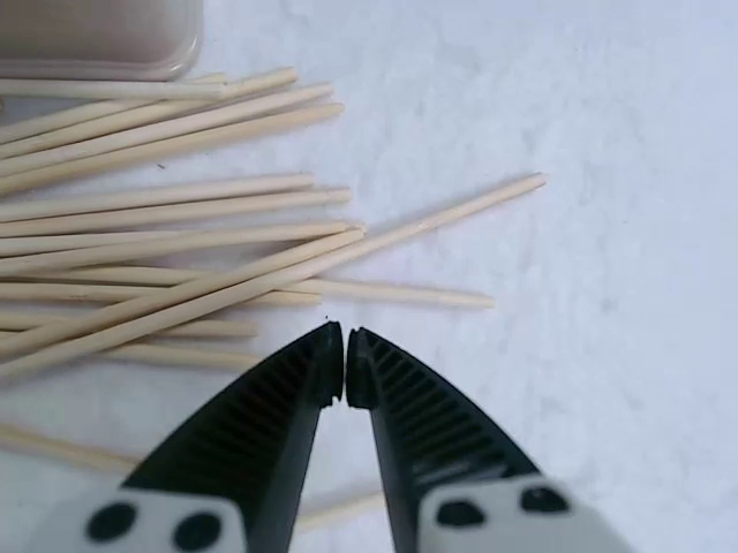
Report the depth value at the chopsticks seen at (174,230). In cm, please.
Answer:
17.7cm
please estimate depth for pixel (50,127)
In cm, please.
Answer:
17.5cm
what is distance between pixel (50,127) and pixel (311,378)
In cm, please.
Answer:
13.5cm
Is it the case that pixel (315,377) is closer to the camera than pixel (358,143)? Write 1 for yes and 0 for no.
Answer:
1
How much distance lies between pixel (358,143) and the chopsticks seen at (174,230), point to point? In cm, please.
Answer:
7.3cm
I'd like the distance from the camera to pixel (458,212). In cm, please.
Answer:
19.3cm
